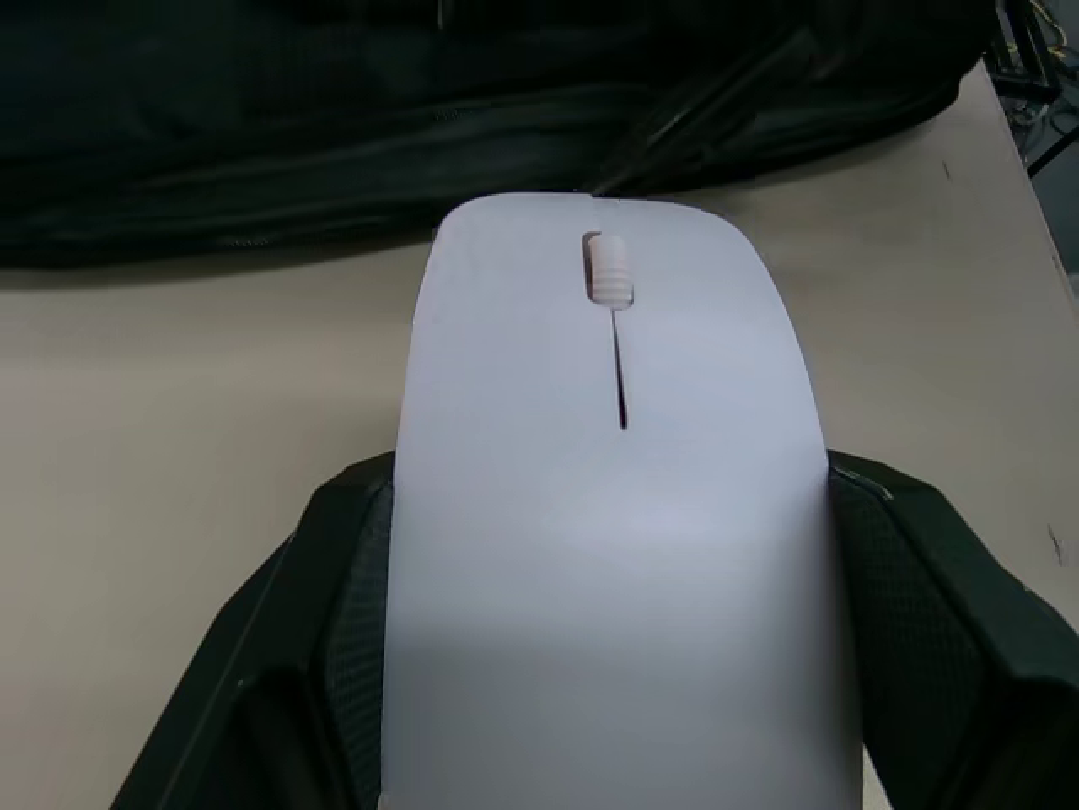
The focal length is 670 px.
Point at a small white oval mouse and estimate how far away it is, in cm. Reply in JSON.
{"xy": [616, 625], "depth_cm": 7.1}
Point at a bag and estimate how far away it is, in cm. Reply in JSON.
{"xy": [171, 127], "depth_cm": 18.5}
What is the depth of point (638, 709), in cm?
6.9
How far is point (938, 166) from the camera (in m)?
0.24
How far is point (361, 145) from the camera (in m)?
0.19
